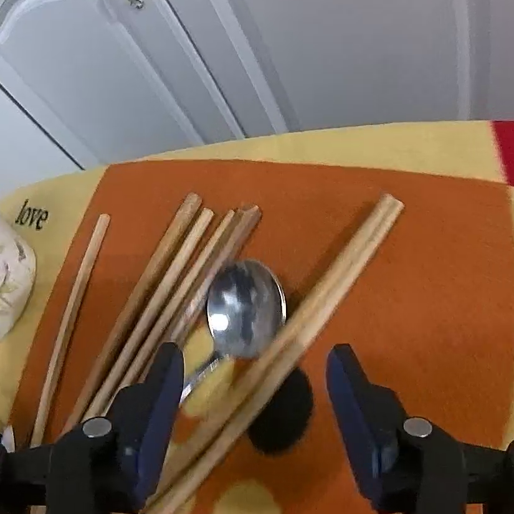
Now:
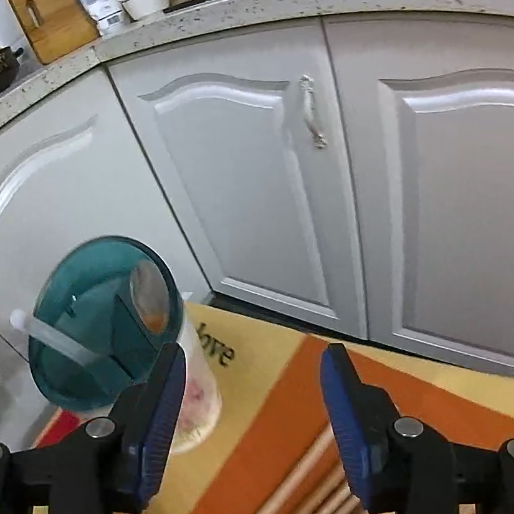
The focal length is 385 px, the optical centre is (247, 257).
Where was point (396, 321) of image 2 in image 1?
hidden
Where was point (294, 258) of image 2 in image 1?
[171, 136]
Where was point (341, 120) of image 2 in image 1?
out of view
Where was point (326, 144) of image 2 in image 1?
[142, 2]
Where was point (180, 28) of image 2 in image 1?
out of view
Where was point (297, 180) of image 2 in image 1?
[136, 52]
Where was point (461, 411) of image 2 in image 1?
[292, 178]
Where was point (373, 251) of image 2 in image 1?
[238, 97]
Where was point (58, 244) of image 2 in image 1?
out of view
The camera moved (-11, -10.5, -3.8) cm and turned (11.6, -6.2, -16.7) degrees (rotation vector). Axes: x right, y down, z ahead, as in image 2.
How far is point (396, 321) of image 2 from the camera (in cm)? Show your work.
Same point in image 1: hidden, so can't triangulate
Depth by eye ~ 72.2 cm
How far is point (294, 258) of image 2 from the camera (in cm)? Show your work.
Same point in image 1: (171, 136)
Lens distortion: too large to triangulate
Depth by eye ~ 76.3 cm
